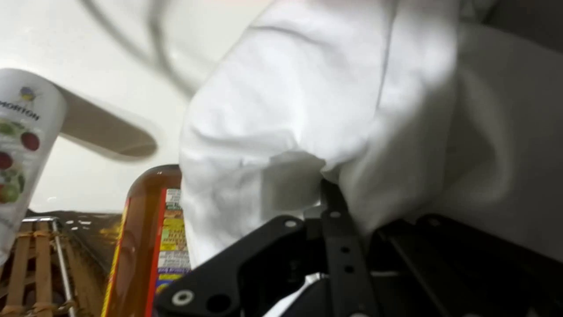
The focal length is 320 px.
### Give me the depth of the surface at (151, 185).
about 23.6 cm

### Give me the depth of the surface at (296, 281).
about 12.2 cm

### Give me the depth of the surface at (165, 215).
about 21.8 cm

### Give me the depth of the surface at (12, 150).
about 14.9 cm

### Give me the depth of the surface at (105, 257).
about 36.2 cm

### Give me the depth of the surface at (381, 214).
about 12.4 cm

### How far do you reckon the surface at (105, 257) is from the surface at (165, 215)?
about 20.0 cm

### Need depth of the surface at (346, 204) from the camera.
about 13.6 cm

